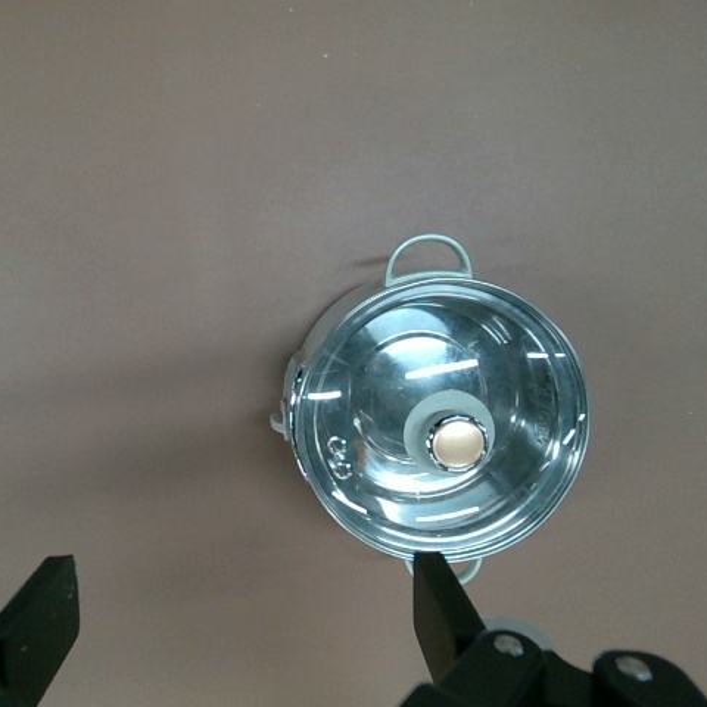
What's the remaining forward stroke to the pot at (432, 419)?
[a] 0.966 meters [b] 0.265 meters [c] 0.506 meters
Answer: b
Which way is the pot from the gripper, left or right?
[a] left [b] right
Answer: b
